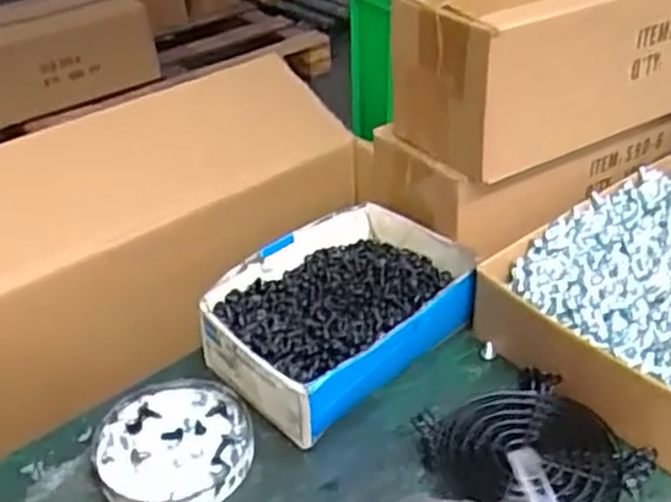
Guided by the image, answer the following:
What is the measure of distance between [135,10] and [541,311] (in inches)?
75.46

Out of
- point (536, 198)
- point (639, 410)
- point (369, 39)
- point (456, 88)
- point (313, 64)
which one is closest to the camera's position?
point (639, 410)

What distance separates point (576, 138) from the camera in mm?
508

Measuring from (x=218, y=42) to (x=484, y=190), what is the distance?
232.4 cm

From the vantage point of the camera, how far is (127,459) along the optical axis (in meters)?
0.44

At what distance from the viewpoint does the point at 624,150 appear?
57.1 cm

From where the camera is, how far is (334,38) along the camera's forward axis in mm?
2767

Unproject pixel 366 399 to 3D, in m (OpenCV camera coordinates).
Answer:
(0.019, 0.090, 0.475)

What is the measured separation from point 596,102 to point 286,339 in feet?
0.81

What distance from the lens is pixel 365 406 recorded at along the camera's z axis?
0.47 metres

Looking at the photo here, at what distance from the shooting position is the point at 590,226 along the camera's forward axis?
51.8cm

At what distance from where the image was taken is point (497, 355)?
1.623 feet

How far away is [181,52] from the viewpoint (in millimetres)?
2647

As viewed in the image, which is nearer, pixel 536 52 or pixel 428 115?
pixel 536 52

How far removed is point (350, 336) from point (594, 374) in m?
0.15

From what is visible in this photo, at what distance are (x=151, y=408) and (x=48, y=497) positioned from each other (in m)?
0.07

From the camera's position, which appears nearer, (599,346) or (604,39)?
(599,346)

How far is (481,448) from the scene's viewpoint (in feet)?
1.39

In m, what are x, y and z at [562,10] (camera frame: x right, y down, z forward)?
(0.133, -0.141, 0.459)

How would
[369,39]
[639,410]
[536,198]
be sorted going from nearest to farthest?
1. [639,410]
2. [536,198]
3. [369,39]

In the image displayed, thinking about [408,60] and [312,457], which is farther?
[408,60]

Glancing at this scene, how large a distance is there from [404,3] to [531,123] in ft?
0.35

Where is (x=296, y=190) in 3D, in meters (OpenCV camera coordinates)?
(-0.045, -0.070, 0.925)
